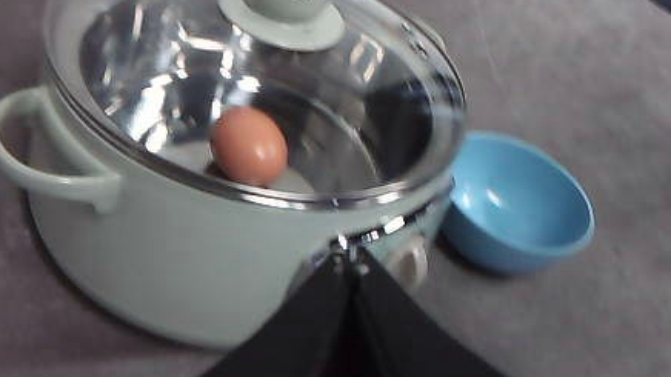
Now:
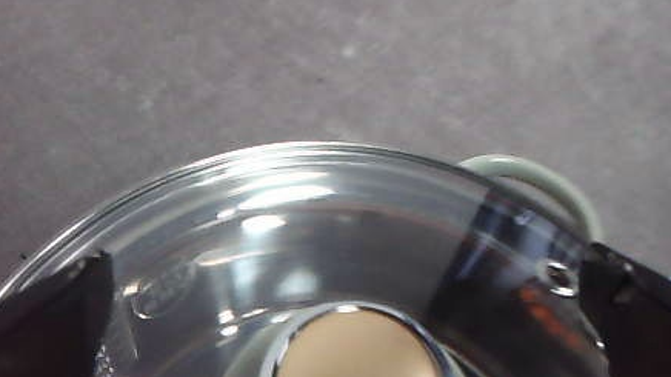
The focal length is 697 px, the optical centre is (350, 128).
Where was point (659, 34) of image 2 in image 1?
[559, 66]
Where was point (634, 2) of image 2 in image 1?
[550, 45]
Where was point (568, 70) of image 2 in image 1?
[486, 62]
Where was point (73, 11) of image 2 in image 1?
out of view
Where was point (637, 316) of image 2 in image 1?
on the gripper
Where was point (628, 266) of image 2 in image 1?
on the gripper
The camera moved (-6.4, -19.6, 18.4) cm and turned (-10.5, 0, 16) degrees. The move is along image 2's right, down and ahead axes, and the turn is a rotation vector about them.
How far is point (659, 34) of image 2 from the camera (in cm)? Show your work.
Same point in image 1: (559, 66)
Lens distortion: small
Without the rotation = (559, 66) rotated by (10.5, 0, -16) degrees = (523, -123)
Shift in y = -123 - 34 = -157 px
Pixels from centre = -123 - 128 = -251 px
Depth = (focal length * move down - pixels from centre * move ahead) / shift = (697 * (-19.6) - (-251) * 18.4) / (-157) = (-13661.2 - (-4618.4)) / (-157) = -9042.8 / (-157) = 57.6 cm
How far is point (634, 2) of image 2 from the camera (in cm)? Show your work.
Same point in image 1: (550, 45)
Lens distortion: small
Without the rotation = (550, 45) rotated by (10.5, 0, -16) degrees = (509, -143)
Shift in y = -143 - 2 = -145 px
Pixels from centre = -143 - 128 = -271 px
Depth = (focal length * move down - pixels from centre * move ahead) / shift = (697 * (-19.6) - (-271) * 18.4) / (-145) = (-13661.2 - (-4986.4)) / (-145) = -8674.8 / (-145) = 59.8 cm
